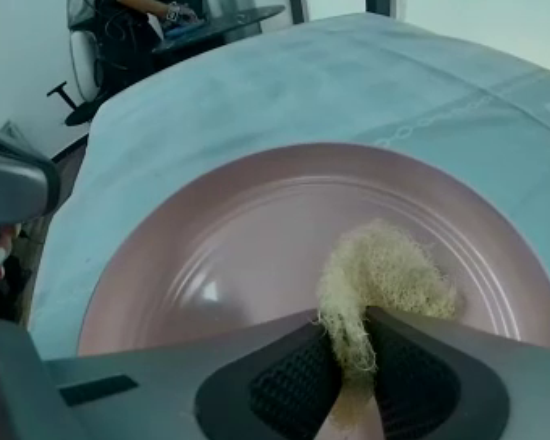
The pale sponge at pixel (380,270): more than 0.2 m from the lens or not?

Nope.

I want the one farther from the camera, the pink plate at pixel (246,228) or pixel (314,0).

Pixel (314,0).

